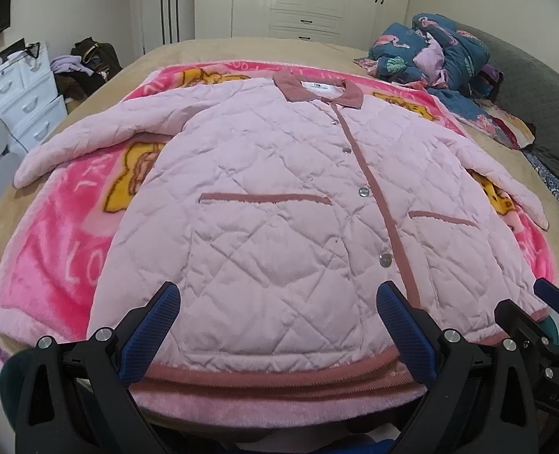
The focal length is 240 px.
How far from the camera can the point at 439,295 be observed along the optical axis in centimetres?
19.4

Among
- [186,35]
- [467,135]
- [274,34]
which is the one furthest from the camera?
[186,35]

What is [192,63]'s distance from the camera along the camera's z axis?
0.678m

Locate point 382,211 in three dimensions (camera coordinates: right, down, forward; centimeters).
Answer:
(12.1, -1.8, 26.7)

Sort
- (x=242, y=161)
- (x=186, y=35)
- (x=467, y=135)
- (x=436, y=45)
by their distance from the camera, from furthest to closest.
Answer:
(x=186, y=35) → (x=436, y=45) → (x=467, y=135) → (x=242, y=161)

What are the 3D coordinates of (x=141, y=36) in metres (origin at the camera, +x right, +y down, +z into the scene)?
(-1.836, -2.503, 2.033)

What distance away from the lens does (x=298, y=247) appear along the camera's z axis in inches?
8.53

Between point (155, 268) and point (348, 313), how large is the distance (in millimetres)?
170

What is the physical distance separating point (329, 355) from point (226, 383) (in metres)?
0.084

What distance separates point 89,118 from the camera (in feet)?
1.185

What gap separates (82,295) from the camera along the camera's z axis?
181mm

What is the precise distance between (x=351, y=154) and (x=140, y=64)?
1.073 metres

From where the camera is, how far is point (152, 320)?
8.1 centimetres

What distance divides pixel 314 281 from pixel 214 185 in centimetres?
15.4

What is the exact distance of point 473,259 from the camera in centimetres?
22.4

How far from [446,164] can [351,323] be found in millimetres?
373

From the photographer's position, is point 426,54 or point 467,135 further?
point 426,54

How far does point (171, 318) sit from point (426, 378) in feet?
0.352

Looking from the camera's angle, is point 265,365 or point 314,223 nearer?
point 265,365

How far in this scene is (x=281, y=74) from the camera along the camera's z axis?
0.516 m

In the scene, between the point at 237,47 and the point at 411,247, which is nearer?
the point at 411,247

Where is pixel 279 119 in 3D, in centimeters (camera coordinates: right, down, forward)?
(0.0, -19.4, 40.7)

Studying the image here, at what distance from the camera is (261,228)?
0.227m
